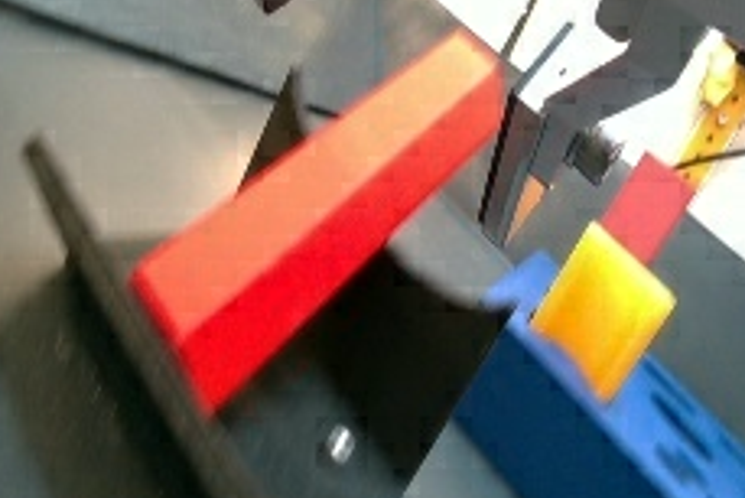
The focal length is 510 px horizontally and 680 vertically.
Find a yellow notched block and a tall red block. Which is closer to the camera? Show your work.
Yellow notched block: at (603, 307), depth ≈ 26.6 cm
Tall red block: at (232, 288), depth ≈ 13.8 cm
Compare the depths: 13.8 < 26.6
Closer: tall red block
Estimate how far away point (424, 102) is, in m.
0.193
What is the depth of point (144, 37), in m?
0.345
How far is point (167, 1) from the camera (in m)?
0.366
